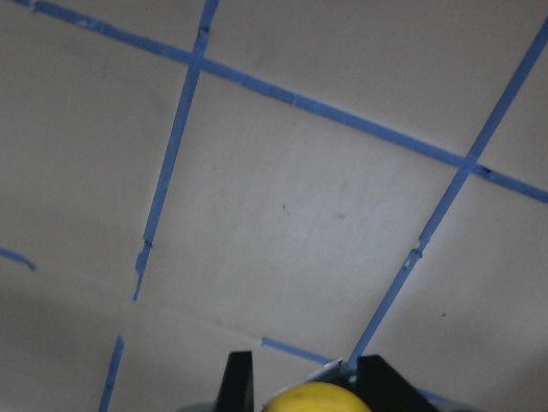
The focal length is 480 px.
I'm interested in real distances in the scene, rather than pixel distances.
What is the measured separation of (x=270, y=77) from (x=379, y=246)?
0.183 metres

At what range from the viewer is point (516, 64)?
368 millimetres

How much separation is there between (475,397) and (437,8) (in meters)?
0.401

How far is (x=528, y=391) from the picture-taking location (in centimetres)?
51.4

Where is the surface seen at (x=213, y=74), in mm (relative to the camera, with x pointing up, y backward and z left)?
(105, -389, 49)

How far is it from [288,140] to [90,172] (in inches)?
7.15

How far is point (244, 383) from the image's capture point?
0.443ft

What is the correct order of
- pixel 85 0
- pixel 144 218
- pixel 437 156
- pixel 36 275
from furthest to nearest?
pixel 36 275 → pixel 144 218 → pixel 437 156 → pixel 85 0

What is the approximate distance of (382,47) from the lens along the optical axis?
0.370 metres

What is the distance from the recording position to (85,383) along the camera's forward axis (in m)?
0.557

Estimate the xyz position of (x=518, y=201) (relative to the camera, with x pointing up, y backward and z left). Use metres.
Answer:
(0.004, -0.418, -0.210)

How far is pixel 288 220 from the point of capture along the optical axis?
44.3 centimetres

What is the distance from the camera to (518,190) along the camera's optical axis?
1.357 feet

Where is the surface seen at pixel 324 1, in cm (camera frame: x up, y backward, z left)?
(15.1, -35.9, -3.7)

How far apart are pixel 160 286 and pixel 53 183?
14.2cm

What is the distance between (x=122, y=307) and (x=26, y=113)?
212 mm

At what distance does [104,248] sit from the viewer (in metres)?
0.472

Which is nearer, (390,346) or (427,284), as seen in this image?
(427,284)

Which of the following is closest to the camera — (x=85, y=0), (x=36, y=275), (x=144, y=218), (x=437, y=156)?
(x=85, y=0)

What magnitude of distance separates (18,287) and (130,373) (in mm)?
154

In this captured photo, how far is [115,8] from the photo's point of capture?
0.372 m

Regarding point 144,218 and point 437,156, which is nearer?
point 437,156
